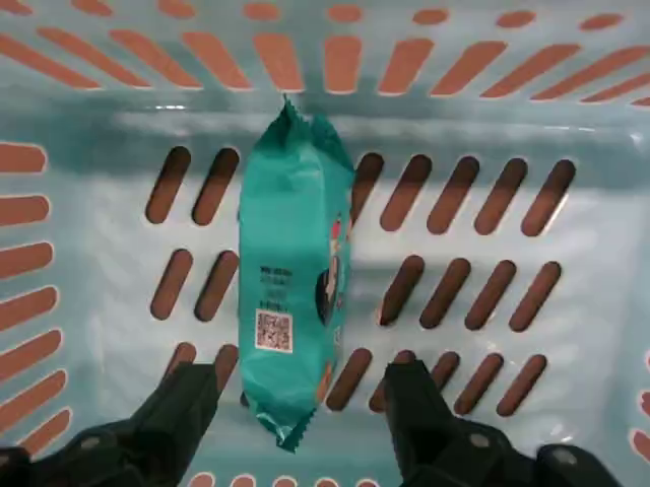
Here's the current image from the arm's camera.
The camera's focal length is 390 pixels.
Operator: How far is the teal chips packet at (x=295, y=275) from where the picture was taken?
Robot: 5.4 inches.
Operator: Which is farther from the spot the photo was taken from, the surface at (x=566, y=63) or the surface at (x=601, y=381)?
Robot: The surface at (x=601, y=381).
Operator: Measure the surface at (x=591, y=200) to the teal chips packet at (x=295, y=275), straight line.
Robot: 5.5 inches.
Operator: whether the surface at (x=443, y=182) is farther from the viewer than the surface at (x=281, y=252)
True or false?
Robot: True.
